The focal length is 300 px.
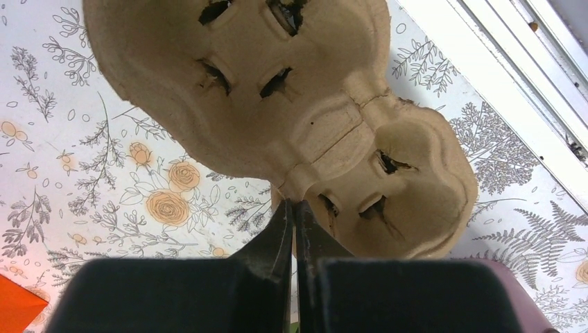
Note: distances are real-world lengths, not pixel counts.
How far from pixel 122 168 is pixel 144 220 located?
0.182 feet

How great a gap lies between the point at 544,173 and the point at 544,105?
56 millimetres

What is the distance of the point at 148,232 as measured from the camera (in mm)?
287

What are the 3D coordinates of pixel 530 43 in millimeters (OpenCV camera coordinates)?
(169, -91, 214)

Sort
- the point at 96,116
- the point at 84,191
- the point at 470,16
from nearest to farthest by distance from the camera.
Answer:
the point at 470,16, the point at 96,116, the point at 84,191

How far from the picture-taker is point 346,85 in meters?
0.132

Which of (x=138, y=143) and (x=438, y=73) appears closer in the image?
(x=438, y=73)

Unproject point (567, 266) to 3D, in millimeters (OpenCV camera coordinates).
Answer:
(258, 91, 283)

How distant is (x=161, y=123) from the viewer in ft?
0.374

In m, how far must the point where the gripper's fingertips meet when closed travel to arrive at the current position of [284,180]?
0.018

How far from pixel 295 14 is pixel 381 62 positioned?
0.143 ft

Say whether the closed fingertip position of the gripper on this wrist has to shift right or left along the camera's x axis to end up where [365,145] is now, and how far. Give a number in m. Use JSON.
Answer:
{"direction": "right", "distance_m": 0.032}

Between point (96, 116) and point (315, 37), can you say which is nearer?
point (315, 37)

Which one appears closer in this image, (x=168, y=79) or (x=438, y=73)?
(x=168, y=79)

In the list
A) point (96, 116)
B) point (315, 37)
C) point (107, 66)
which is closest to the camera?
point (107, 66)

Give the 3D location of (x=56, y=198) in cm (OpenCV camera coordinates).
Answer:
(-22.2, 2.7, 27.4)

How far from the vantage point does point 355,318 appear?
30 millimetres

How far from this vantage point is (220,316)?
0.099 ft

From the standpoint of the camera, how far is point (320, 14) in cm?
12.5

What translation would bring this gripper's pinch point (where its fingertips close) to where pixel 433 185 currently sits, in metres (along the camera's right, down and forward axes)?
(0.073, -0.010, 0.009)

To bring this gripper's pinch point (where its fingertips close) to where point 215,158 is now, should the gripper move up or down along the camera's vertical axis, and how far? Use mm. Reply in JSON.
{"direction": "up", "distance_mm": 23}

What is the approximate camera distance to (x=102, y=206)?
276 mm

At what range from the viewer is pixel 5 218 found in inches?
11.35

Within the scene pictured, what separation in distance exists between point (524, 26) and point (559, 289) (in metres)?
0.259

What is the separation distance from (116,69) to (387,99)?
106 millimetres

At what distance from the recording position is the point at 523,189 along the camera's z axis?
24.7cm

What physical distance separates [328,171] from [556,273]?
0.979ft
